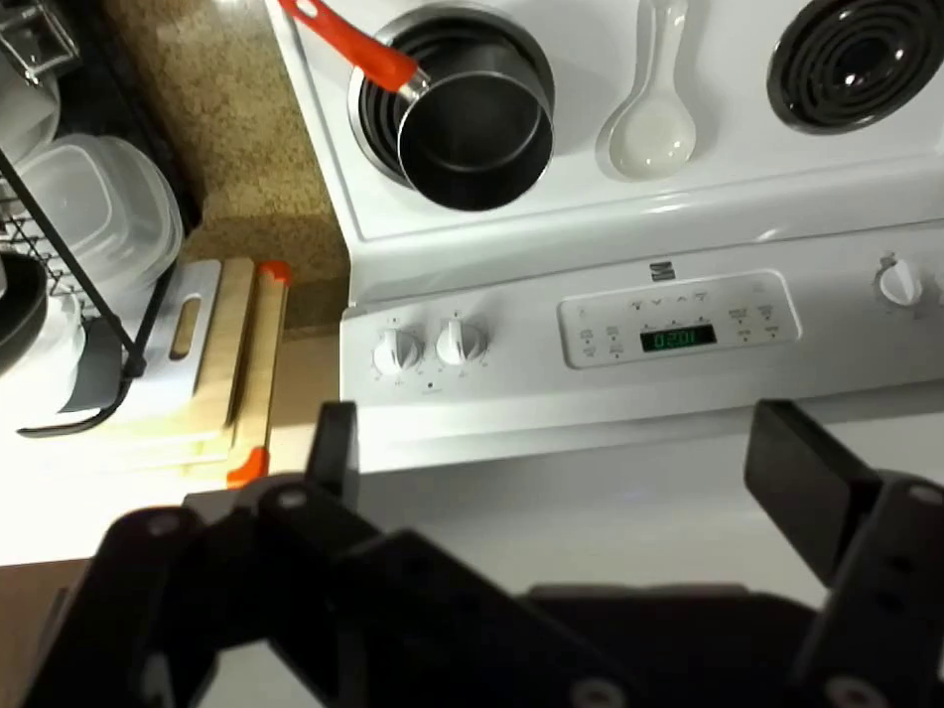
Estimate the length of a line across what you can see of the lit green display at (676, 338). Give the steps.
Physical size ≈ 8.3 cm
Opposite edges: (641, 343), (715, 333)
Size in pixels = sqrt((715 - 641)^2 + (343 - 333)^2) = 75 px
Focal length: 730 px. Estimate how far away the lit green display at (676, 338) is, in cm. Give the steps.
Depth = focal length * physical size / size in pixels = 730 * 8.3 / 75 = 80.8 cm
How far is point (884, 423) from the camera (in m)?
0.284
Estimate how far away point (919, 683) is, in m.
0.071
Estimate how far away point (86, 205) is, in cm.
81.0
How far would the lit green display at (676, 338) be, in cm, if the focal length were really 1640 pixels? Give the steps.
Depth = focal length * physical size / size in pixels = 1640 * 8.3 / 75 = 181.5 cm
